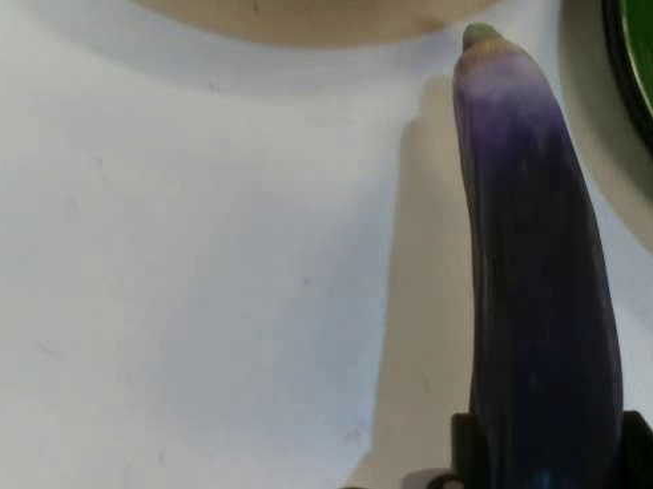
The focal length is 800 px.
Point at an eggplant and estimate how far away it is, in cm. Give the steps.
Position in the image: (547, 384)
Opposite edges: (474, 306), (610, 298)
Apparent span = sqrt((610 - 474)^2 + (306 - 298)^2) = 136 px
Real span ≈ 2.9 cm
Depth = focal length * real span / apparent span = 800 * 2.9 / 136 = 17.1 cm
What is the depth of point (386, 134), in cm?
29.2
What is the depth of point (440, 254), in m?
0.283
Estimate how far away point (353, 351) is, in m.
0.272
